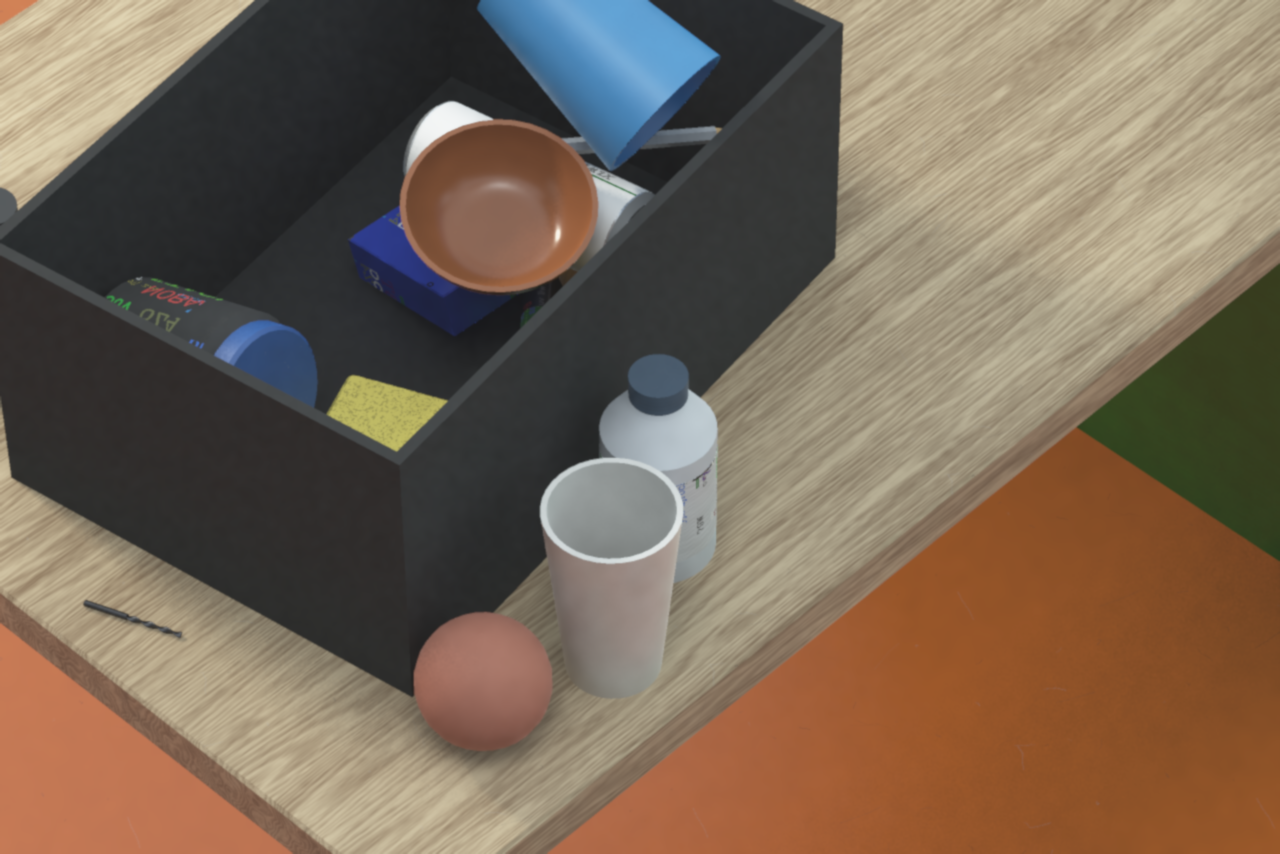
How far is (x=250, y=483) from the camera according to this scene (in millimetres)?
2543

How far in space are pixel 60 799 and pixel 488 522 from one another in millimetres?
860

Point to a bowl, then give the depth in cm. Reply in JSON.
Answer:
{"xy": [499, 206], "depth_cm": 265.5}

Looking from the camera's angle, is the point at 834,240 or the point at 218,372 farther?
the point at 834,240

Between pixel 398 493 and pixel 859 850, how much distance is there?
0.916 m

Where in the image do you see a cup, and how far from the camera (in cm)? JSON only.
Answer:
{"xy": [612, 571], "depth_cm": 249.1}

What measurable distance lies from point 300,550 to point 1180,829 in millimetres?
950

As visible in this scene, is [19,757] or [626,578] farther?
[19,757]

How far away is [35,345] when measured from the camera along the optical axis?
258.4 cm

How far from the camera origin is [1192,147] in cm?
284.7

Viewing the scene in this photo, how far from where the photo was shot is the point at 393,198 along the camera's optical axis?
9.242ft

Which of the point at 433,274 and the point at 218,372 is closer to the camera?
the point at 218,372

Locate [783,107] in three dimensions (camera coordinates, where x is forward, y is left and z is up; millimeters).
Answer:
(2647, -74, 164)

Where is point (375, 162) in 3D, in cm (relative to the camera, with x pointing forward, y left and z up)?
(283.7, 14.5, 14.5)

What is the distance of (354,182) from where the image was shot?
2.826 m

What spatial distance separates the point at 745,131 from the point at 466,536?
10.12 inches

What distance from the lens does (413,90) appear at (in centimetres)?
285.4

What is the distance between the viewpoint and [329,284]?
2.772m

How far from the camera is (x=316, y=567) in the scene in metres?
2.554
